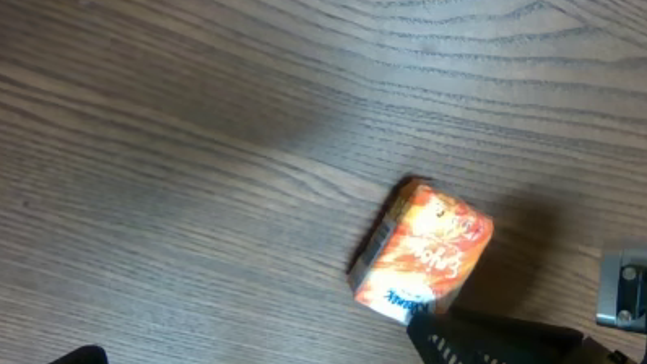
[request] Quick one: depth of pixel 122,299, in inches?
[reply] 12.0 inches
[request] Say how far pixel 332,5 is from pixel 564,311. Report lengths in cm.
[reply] 24.3 centimetres
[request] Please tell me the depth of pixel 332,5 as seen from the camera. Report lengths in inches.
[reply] 10.5 inches
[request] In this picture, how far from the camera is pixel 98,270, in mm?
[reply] 298 millimetres
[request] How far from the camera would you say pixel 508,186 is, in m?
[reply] 0.304 metres
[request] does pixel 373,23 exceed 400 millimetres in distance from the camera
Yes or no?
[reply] No
